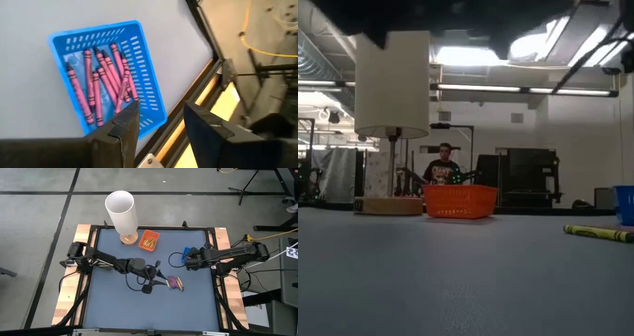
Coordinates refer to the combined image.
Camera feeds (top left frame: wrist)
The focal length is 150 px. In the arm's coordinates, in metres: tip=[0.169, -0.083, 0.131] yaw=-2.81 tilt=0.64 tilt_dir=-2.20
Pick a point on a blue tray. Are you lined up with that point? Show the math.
Blue tray: at (111, 80)
Spot straight below the gripper: (106, 95)
Gap right in the image ~ 0.007 m
Gap up in the image ~ 0.023 m
Image right, in the arm's axes = (cos(yaw), sin(yaw)) = (cos(-2.81), sin(-2.81)) = (-0.946, -0.326)
Image up, in the arm's axes = (-sin(yaw), cos(yaw)) = (0.326, -0.946)
Move = gap right * image right + gap up * image up = 0.007 * (-0.946, -0.326) + 0.023 * (0.326, -0.946) = (0.001, -0.024) m
Target = tip + move = (0.169, -0.083) + (0.001, -0.024) = (0.170, -0.107) m
Distance to move = sqrt(0.001**2 + (-0.024)**2) = 0.024 m
Lined up (within 0.02 m)? 0.024 >= 0.02, so no
